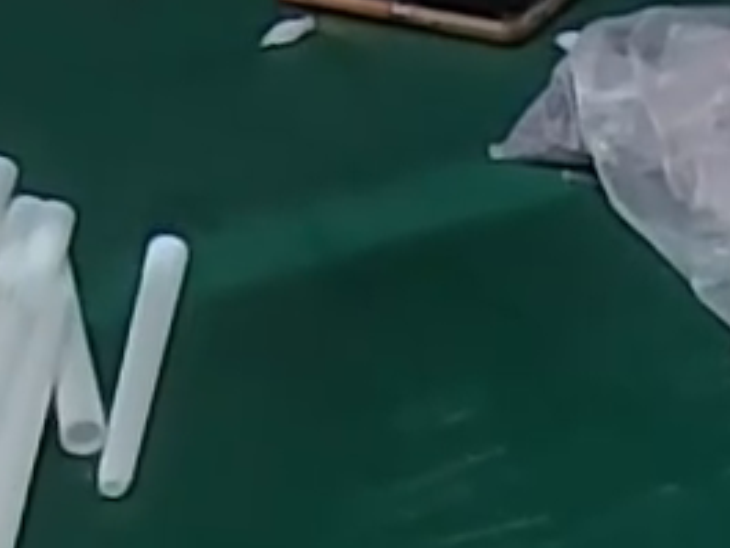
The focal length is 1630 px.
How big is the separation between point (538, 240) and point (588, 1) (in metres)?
0.273

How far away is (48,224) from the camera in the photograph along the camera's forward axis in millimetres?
757

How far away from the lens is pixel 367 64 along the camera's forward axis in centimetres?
90.2

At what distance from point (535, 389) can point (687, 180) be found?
5.44 inches

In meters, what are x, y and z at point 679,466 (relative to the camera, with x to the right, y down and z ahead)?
(0.114, 0.070, 0.587)

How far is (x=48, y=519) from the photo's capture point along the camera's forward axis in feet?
2.024

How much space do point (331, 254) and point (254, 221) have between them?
0.047 meters

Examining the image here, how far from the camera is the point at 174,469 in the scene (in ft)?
2.071

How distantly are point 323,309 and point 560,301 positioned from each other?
0.101 m

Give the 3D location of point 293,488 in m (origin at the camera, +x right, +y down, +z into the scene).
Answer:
(-0.025, 0.078, 0.609)

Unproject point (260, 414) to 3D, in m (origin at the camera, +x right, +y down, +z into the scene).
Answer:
(-0.040, 0.055, 0.650)

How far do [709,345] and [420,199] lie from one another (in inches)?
7.27

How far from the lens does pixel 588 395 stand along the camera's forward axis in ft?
2.063

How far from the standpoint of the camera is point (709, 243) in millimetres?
685

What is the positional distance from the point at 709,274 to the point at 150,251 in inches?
9.77

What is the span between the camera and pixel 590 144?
757 mm

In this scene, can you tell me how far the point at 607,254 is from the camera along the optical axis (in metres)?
0.700

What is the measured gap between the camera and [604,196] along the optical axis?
737mm
